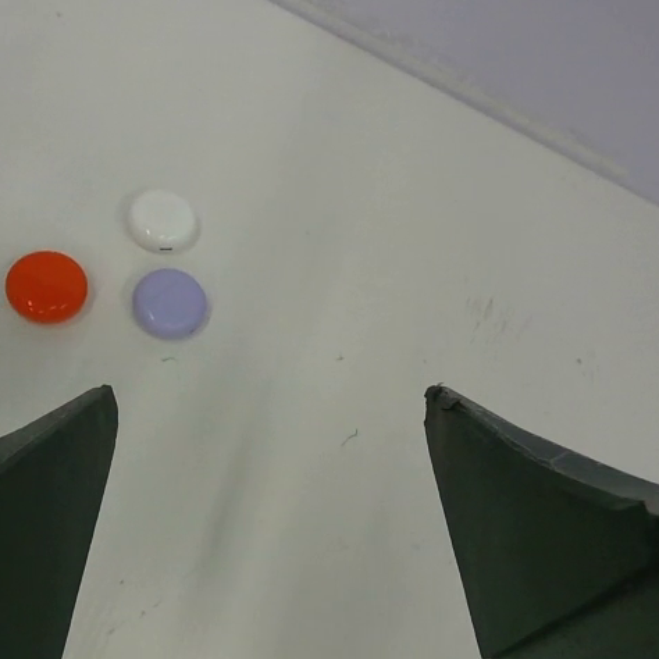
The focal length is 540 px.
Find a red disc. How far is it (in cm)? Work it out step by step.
Location: (46, 287)
Opposite edges: (6, 287), (88, 287)
Size in the image = 88 - 6 = 82 px
Real size ~ 4.8 cm
Distance = focal length * real size / size in the image = 540 * 4.8 / 82 = 31.6 cm
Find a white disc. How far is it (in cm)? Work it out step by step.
Location: (163, 220)
Opposite edges: (128, 220), (196, 220)
Size in the image = 196 - 128 = 68 px
Real size ~ 4.7 cm
Distance = focal length * real size / size in the image = 540 * 4.7 / 68 = 37.3 cm
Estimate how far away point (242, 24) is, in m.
0.512
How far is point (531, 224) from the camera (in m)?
0.521
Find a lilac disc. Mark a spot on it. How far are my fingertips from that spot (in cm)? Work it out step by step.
Where the fingertips would meet: pixel (269, 396), depth ~ 14.9 cm
Lilac disc: pixel (171, 303), depth ~ 35.7 cm
Forward = object depth - fingertip depth = 35.7 - 14.9 = 20.8 cm
Right of the fingertips ~ -6.7 cm
Down from the fingertips ~ -3.8 cm
Total distance = sqrt(forward**2 + right**2 + down**2) = sqrt(20.8**2 + (-6.7)**2 + (-3.8)**2) = 22.2 cm
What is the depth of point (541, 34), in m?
0.492
